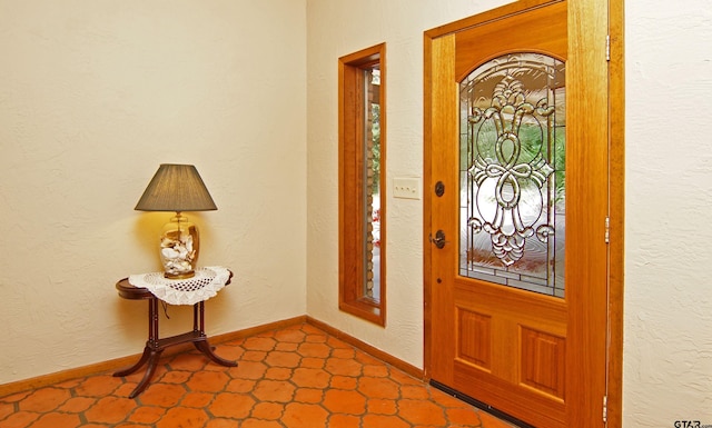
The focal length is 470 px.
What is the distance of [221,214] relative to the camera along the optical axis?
3312 millimetres

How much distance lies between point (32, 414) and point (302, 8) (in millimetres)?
3149

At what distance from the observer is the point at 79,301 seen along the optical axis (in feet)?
9.17

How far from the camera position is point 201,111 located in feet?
10.4

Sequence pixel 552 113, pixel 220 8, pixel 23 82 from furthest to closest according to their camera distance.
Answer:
1. pixel 220 8
2. pixel 23 82
3. pixel 552 113

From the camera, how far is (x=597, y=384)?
1964 mm

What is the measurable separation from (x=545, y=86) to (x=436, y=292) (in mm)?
1214

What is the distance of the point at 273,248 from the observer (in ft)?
11.8

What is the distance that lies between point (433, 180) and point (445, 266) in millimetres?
479

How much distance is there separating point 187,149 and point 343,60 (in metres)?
1.23

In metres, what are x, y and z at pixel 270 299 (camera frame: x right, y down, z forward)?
(-0.65, 0.66, 3.60)

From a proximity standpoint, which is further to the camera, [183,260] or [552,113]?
[183,260]

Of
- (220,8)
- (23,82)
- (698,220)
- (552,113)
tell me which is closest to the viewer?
(698,220)

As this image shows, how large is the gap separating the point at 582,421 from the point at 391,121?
1856mm

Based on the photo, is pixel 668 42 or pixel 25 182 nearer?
pixel 668 42

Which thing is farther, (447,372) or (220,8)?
(220,8)

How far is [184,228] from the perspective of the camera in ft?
9.29

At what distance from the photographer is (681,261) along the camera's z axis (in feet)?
5.66

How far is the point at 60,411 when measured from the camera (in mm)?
2396

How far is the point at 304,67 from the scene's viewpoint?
3668 mm

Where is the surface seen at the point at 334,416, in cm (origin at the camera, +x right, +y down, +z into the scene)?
(-11, 101, 234)

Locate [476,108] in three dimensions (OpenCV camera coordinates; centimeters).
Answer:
(62, -54, 241)

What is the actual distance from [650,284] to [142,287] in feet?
8.16
